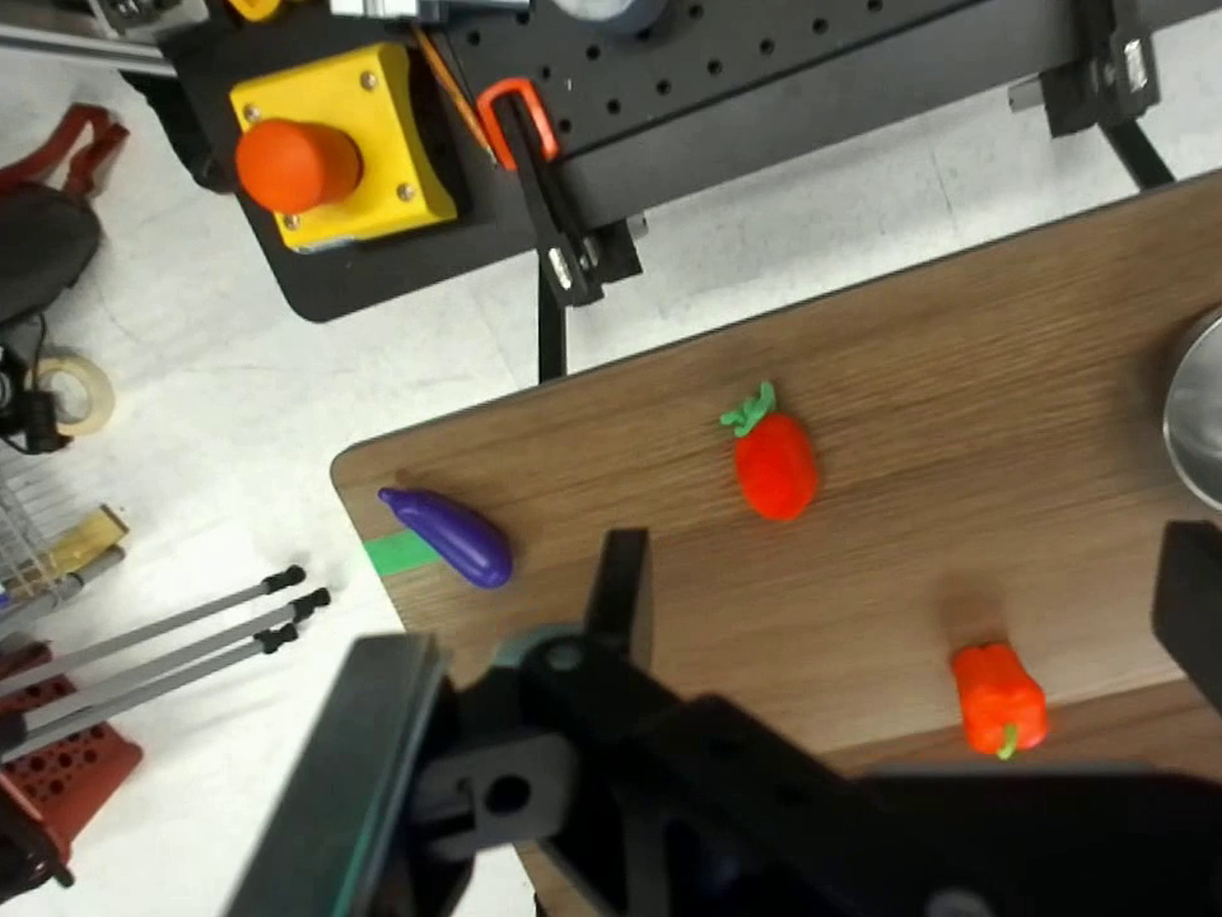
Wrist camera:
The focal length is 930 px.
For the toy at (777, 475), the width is 41 mm.
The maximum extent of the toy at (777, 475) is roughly 66 mm.
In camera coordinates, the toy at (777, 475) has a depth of 479 mm.
